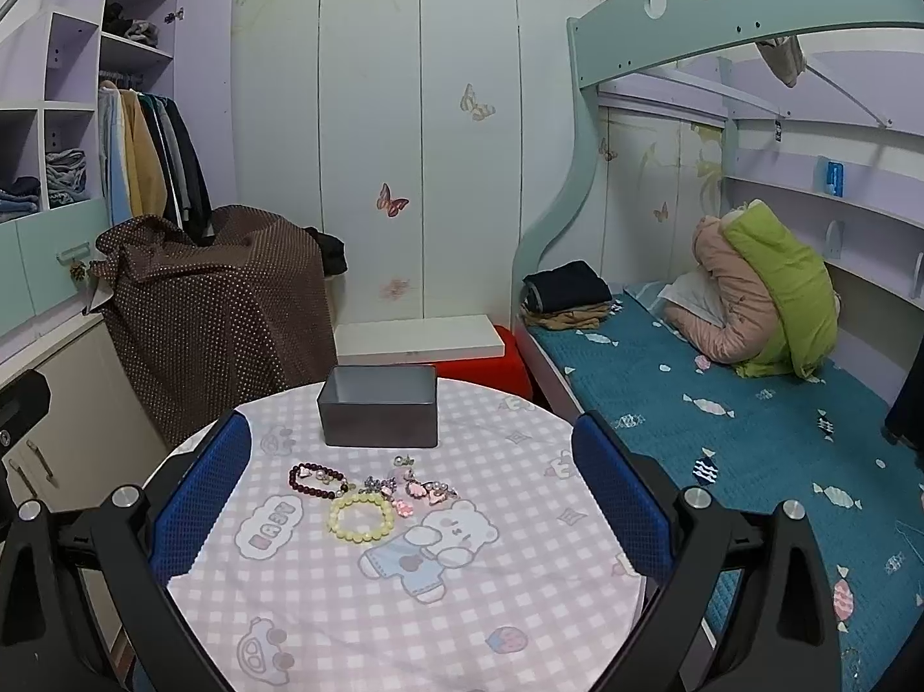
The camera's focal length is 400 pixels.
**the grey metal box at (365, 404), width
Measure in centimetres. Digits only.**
14.1

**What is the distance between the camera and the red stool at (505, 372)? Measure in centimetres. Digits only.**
138.9

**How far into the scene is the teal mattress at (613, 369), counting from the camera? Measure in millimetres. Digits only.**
1108

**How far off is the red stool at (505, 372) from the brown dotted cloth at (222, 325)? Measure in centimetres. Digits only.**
96.4

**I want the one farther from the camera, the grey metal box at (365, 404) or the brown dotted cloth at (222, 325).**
brown dotted cloth

